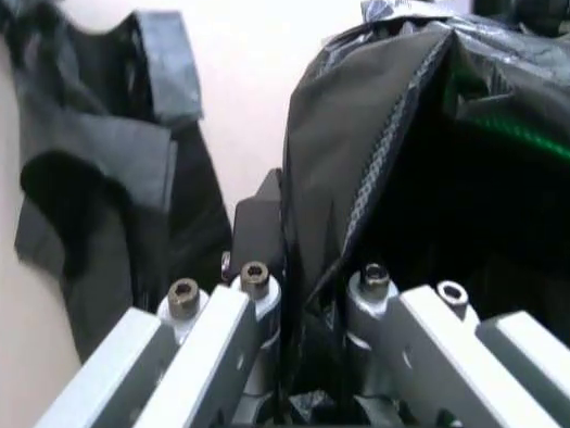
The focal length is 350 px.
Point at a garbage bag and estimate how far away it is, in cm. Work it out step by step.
Pixel: (124, 217)
Edges: (21, 154), (201, 115)
Span in pixels = √((201 - 21)² + (154 - 115)²) = 184 px
Real span ≈ 17.7 cm
Distance from the camera = focal length · real span / span in pixels = 350 · 17.7 / 184 = 33.7 cm
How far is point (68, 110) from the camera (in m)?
0.33
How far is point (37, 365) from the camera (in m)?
0.35
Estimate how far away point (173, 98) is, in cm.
37.9
